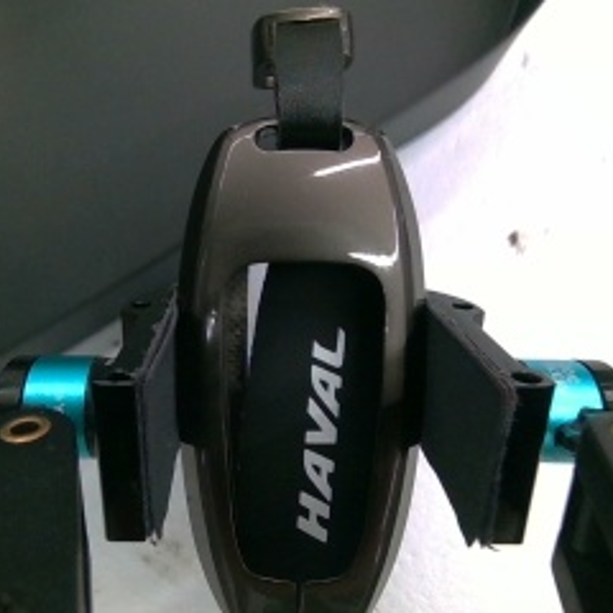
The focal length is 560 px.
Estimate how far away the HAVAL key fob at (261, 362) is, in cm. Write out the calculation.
Physical size ≈ 3.3 cm
Opposite edges: (178, 359), (403, 369)
Apparent size = √((403 - 178)² + (369 - 359)²) = 225 px
Distance = focal length × physical size / apparent size = 560 × 3.3 / 225 = 8.2 cm
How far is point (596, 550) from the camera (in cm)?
6.5
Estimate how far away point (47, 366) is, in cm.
8.2
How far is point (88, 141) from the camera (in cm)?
16.3
